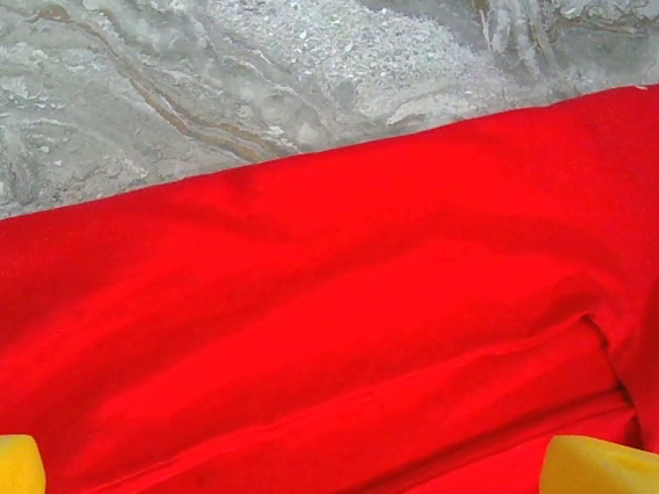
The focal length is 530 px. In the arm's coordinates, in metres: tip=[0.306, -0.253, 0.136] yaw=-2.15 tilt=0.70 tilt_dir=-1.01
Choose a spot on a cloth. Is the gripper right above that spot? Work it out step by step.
Cloth: at (317, 349)
Going straight down, the gripper lands at: (191, 412)
Offset right in the image: about 0.050 m
Offset up in the image: about 0.023 m
Image right, in the arm's axes = (cos(yaw), sin(yaw)) = (cos(-2.15), sin(-2.15)) = (-0.547, -0.837)
Image up, in the arm's axes = (-sin(yaw), cos(yaw)) = (0.837, -0.547)
Move = offset right * image right + offset up * image up = 0.050 * (-0.547, -0.837) + 0.023 * (0.837, -0.547) = (-0.008, -0.054) m
New position = tip + move = (0.306, -0.253) + (-0.008, -0.054) = (0.298, -0.307) m
Distance to move = sqrt((-0.008)^2 + (-0.054)^2) = 0.055 m
Lined up (within 0.02 m)? 0.055 >= 0.02, so no
